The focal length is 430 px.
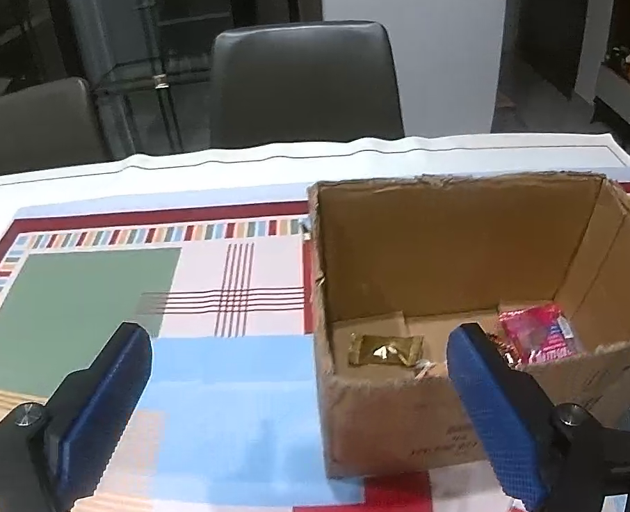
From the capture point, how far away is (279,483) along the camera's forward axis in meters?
0.27

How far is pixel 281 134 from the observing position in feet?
2.71

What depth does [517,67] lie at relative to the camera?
109.02 inches

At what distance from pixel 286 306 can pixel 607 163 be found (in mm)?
538

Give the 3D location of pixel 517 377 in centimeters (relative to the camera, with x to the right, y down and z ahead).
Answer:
(4.6, 2.9, 8.8)

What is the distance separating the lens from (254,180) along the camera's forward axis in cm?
54.8

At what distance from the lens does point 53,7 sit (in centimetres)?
108.8

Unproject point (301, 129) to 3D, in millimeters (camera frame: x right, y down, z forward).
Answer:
(-26, -249, 823)

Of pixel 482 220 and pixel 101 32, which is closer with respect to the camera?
pixel 482 220

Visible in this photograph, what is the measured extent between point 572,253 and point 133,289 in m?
0.42

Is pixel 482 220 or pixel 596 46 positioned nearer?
pixel 482 220

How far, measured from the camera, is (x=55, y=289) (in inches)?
16.43

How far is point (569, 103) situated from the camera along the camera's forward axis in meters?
2.33

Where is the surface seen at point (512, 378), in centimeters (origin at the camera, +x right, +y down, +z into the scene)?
(4.5, 2.9, 8.8)

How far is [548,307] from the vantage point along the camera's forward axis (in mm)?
316

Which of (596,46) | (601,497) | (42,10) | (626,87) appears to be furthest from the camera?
(596,46)

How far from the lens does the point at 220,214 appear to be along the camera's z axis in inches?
19.77

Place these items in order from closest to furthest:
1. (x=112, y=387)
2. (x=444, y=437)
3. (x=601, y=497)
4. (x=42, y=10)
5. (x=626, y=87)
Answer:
(x=601, y=497) < (x=112, y=387) < (x=444, y=437) < (x=42, y=10) < (x=626, y=87)

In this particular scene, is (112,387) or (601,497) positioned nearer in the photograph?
(601,497)

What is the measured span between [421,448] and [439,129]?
52.85 inches

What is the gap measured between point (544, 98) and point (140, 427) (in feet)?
9.47

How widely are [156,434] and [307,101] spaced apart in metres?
0.68

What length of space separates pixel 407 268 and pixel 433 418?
0.481 ft
